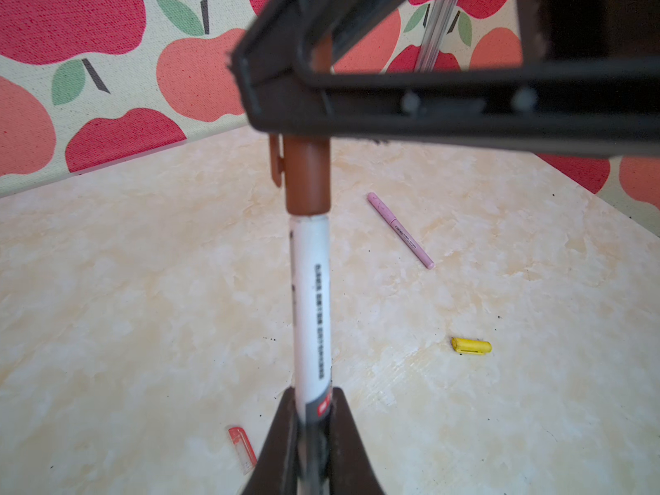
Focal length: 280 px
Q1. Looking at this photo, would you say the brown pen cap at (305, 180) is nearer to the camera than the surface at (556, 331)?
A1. Yes

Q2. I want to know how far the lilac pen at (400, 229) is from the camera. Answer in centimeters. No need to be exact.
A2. Its depth is about 40 centimeters.

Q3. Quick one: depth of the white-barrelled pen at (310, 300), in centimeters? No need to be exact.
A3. 7 centimeters.

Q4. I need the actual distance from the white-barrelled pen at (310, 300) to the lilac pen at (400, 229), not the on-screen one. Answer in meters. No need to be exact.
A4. I'd say 0.35 meters.

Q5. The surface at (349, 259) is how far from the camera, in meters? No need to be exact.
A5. The depth is 0.37 meters.

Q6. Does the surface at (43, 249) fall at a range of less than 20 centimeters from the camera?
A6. No

